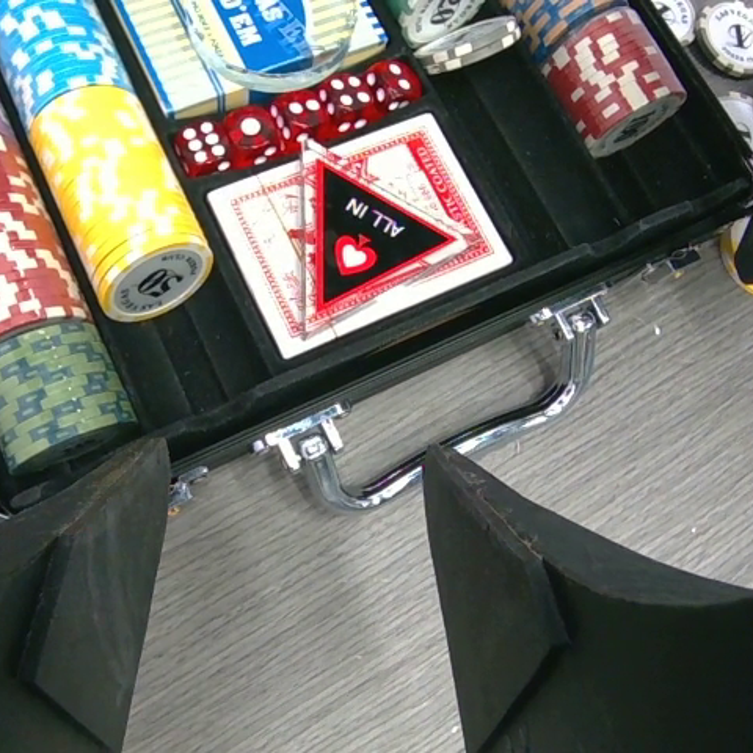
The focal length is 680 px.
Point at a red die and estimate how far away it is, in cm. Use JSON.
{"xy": [253, 126], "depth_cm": 24.1}
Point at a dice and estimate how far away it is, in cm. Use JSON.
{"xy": [391, 79], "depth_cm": 25.3}
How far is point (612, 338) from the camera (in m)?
0.266
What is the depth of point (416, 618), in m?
0.231
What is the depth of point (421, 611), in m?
0.232
